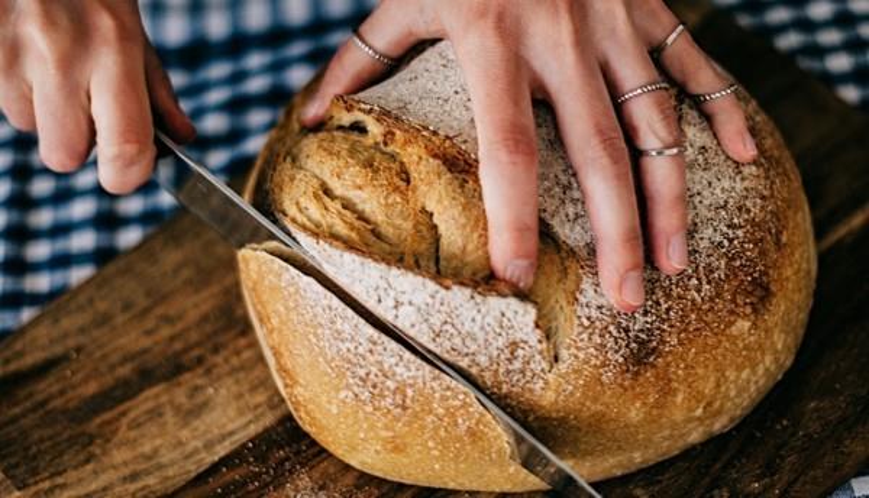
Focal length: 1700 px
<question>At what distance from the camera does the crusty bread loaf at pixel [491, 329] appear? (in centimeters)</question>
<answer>Approximately 58.3 centimeters</answer>
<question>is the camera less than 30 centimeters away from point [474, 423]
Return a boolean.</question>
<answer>False</answer>
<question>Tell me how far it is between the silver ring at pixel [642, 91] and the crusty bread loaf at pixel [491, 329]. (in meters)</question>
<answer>Approximately 0.100 meters</answer>
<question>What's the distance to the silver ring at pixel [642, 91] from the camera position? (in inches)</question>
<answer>Approximately 23.6 inches</answer>
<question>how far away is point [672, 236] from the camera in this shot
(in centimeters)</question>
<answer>Approximately 58.9 centimeters</answer>
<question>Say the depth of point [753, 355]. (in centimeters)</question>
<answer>Approximately 60.9 centimeters</answer>
